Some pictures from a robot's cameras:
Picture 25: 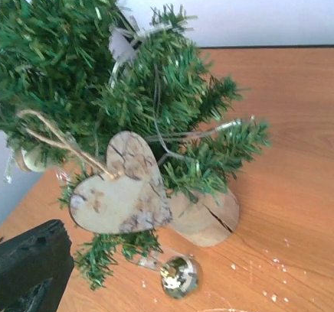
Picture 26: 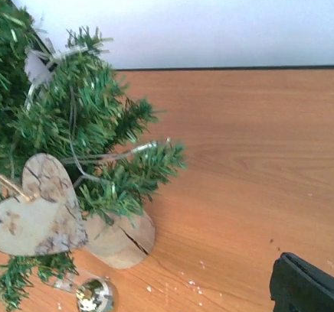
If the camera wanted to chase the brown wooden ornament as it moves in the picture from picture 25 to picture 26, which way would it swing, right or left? Left
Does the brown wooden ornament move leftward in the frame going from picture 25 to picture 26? Yes
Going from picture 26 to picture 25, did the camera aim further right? No
